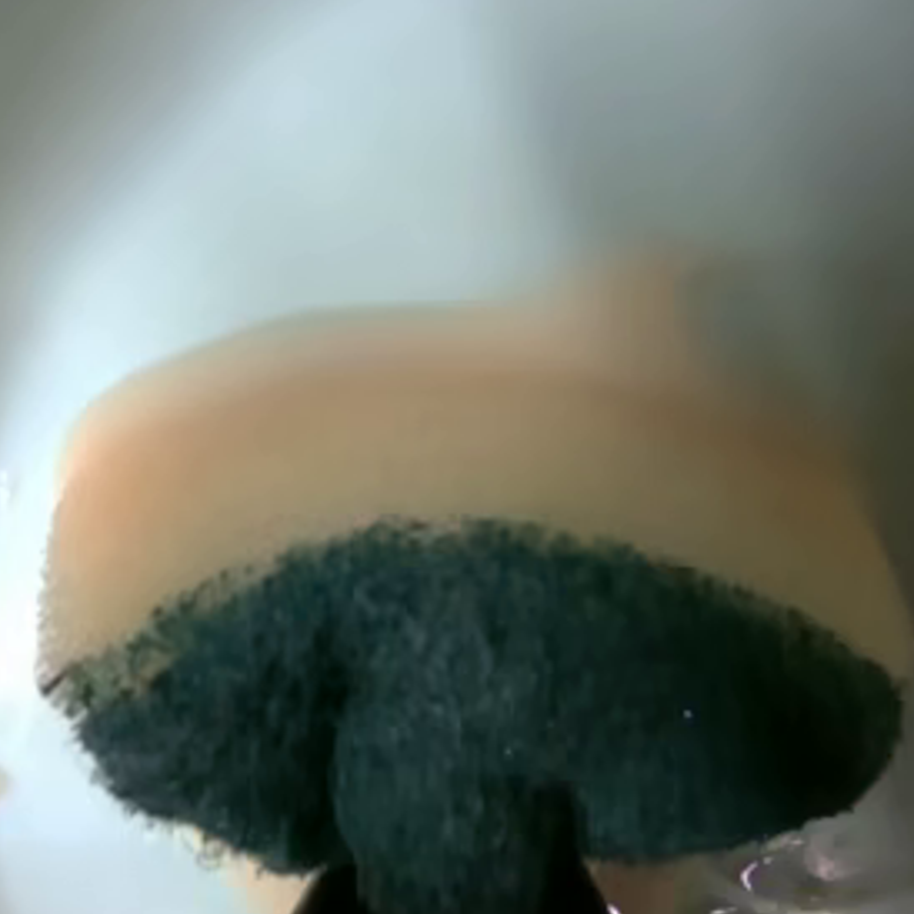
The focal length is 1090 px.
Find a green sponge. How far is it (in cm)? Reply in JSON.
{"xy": [418, 692], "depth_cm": 7.8}
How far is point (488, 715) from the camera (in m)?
0.077
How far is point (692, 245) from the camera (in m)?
0.078
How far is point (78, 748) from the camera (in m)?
0.093
